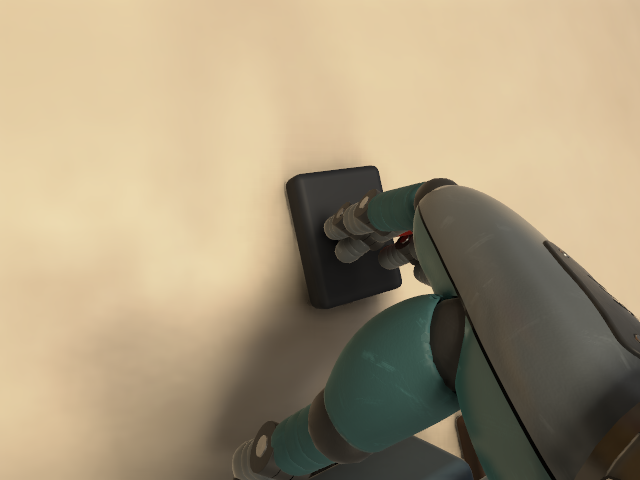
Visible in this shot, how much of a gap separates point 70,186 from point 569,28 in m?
0.454

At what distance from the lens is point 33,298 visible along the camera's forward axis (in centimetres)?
19.0

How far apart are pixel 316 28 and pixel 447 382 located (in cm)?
25.1

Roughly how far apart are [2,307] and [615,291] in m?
0.471

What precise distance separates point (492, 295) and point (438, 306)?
0.015m

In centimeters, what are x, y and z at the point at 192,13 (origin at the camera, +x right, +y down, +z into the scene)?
(-7.3, -13.0, 23.7)

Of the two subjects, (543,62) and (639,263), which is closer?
(543,62)

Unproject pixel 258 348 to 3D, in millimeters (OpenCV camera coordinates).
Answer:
(-35, 61, 234)

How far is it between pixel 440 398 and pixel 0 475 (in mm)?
196

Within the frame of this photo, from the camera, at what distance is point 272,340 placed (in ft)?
0.782

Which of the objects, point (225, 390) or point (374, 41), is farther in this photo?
point (374, 41)

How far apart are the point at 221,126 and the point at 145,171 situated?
0.050 m

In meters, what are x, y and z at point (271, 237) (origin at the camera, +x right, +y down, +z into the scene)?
(-0.029, -0.001, 0.245)

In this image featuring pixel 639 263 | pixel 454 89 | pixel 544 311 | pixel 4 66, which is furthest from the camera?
pixel 639 263

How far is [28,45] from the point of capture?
0.654 feet

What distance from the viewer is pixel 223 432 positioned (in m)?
0.221

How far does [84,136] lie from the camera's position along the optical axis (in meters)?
0.206

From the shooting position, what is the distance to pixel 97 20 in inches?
8.44

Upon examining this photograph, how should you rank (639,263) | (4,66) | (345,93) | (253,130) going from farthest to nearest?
(639,263), (345,93), (253,130), (4,66)

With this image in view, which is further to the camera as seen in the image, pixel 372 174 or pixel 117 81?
pixel 372 174

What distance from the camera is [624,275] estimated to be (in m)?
0.403

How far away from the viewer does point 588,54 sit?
41.4 centimetres

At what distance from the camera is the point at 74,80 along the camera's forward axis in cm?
20.7
